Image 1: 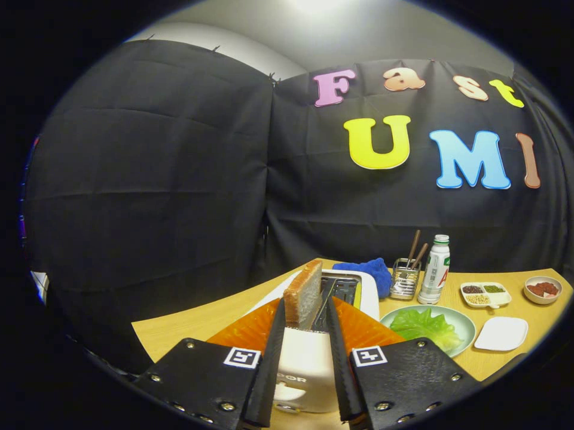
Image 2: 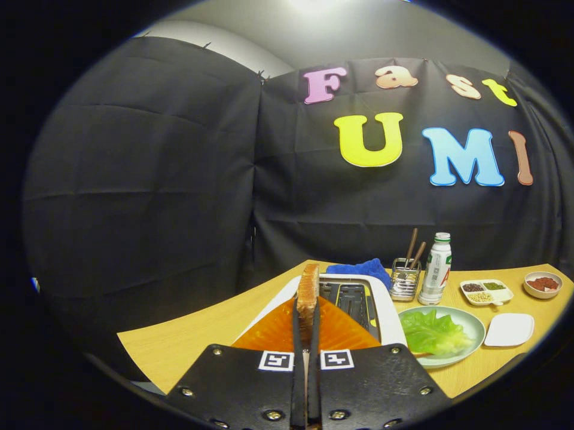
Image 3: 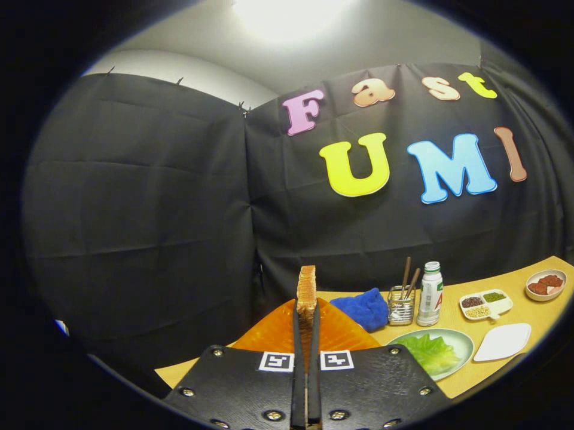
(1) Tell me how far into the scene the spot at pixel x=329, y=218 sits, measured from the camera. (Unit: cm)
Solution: 84.8cm
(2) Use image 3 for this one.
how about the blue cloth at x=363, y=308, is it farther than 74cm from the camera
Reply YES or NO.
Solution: NO
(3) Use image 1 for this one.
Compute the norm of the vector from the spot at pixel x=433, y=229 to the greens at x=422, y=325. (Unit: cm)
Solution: 51.4cm
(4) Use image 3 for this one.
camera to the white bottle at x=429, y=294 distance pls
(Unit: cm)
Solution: 32.1cm
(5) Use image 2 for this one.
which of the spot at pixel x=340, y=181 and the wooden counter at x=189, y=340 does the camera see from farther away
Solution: The spot at pixel x=340, y=181
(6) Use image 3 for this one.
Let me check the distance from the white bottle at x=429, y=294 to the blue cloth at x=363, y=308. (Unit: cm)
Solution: 18.7cm
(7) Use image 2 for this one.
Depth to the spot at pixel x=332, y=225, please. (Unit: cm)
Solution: 81.7cm
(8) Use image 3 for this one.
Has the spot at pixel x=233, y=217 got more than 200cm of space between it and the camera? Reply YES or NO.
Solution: NO
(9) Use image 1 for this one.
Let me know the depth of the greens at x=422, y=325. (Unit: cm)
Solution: 23.4cm
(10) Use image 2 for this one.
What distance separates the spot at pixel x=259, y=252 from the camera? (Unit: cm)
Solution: 102.9cm
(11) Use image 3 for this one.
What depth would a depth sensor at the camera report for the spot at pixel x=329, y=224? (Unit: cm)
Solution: 84.5cm
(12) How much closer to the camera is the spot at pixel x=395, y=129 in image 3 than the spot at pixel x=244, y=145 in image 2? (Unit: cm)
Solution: 26.8cm
